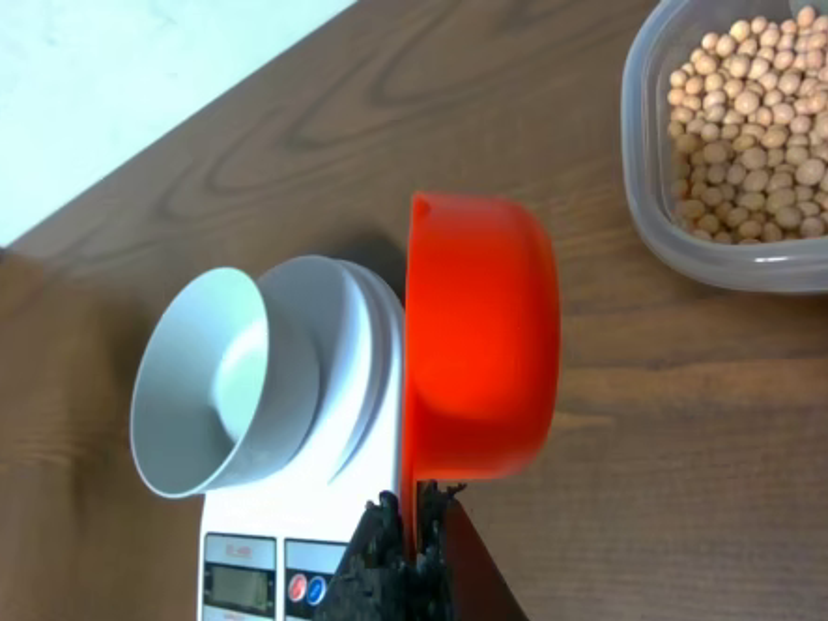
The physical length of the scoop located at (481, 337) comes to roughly 47 millimeters.
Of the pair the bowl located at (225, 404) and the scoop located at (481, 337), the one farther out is the bowl.
